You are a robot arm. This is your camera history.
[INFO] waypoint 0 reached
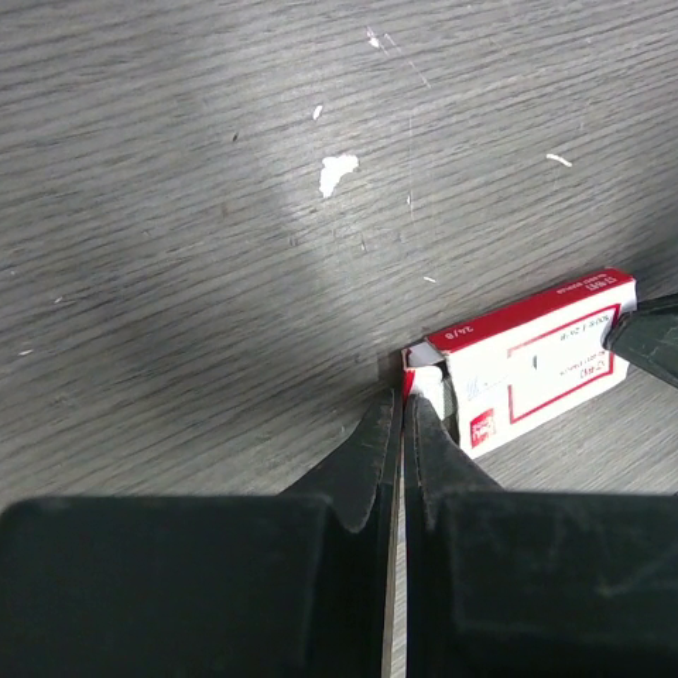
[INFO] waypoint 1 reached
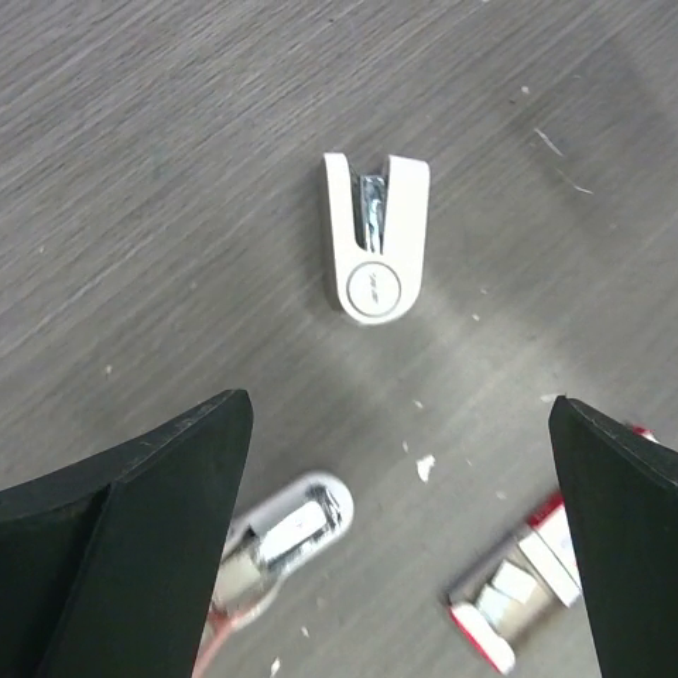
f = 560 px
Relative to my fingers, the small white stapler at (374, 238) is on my left.
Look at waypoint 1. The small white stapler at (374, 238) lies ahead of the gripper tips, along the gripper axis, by 78 millimetres.
